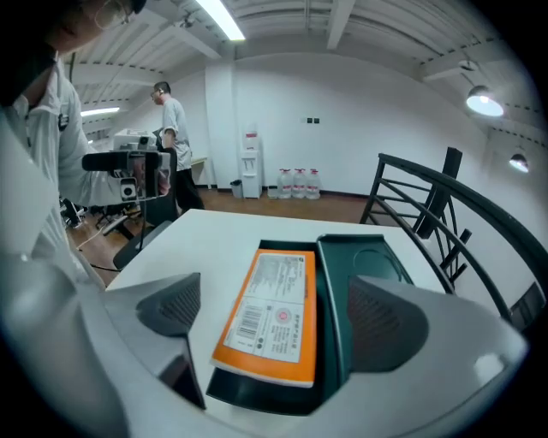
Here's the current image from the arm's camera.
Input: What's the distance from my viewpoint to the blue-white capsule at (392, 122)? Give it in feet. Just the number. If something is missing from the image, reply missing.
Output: missing
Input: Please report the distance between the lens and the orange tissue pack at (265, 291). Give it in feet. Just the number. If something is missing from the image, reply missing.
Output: 0.5
